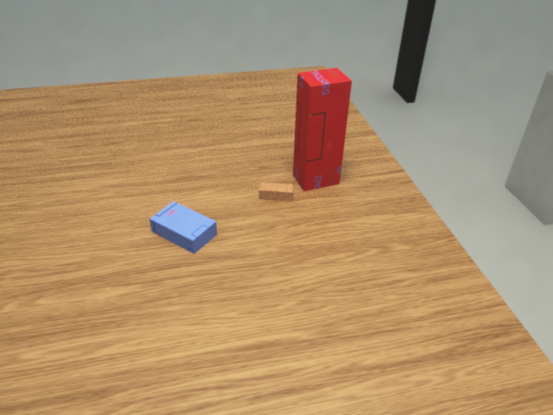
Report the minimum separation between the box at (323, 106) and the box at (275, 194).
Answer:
18 mm.
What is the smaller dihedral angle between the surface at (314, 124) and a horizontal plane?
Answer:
90°.
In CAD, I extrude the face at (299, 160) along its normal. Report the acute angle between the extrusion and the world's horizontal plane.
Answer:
0°.
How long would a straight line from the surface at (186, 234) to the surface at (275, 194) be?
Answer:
164 mm.
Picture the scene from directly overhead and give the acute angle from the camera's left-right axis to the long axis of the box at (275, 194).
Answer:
5°.
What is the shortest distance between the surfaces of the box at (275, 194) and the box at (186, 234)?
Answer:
101 mm.
